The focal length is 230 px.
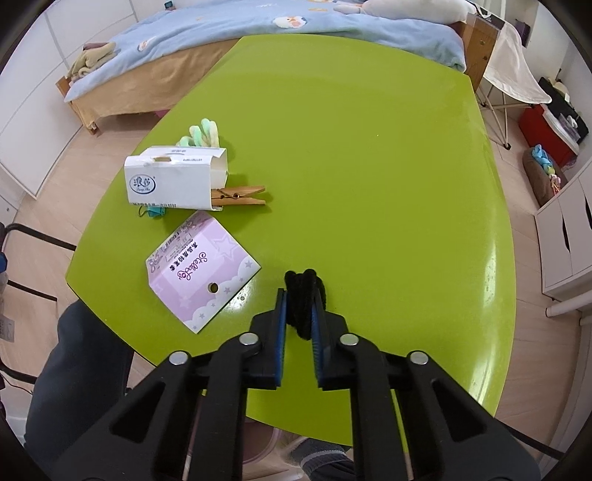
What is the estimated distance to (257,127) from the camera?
203mm

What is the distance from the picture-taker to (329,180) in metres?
0.172

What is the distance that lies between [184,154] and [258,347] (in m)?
0.115

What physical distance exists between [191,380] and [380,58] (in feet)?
1.484

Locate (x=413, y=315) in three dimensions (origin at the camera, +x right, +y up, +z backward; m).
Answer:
(0.077, -0.050, -0.129)

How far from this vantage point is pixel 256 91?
0.767 ft

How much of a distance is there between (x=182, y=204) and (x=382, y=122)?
201 mm

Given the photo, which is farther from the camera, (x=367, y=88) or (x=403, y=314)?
(x=367, y=88)

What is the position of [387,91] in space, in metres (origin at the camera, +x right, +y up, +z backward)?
(0.117, 0.190, -0.228)

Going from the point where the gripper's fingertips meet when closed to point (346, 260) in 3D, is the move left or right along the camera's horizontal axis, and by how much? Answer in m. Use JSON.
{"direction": "right", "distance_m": 0.032}

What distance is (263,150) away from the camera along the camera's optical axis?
0.620 feet

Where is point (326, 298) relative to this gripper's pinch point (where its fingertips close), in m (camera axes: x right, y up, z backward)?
(0.018, 0.000, -0.008)

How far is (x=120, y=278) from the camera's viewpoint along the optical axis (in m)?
0.147

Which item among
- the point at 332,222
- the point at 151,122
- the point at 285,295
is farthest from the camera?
the point at 151,122

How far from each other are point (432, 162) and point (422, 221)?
7.1cm

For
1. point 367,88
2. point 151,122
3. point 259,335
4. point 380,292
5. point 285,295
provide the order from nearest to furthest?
point 259,335 < point 285,295 < point 380,292 < point 367,88 < point 151,122

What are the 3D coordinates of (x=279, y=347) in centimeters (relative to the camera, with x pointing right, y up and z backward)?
(-0.6, -4.0, -7.7)

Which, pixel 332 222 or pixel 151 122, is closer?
pixel 332 222

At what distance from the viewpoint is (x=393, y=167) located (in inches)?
6.95

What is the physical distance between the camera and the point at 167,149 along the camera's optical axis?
13.0cm

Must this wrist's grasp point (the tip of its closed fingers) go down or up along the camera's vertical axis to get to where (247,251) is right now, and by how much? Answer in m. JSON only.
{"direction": "up", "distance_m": 0.029}

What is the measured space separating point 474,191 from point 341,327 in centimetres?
19.0

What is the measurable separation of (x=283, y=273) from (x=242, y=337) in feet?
0.227

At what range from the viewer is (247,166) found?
182 millimetres

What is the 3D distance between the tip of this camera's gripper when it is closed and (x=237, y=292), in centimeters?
4.0

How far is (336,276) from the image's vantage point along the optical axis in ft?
0.467
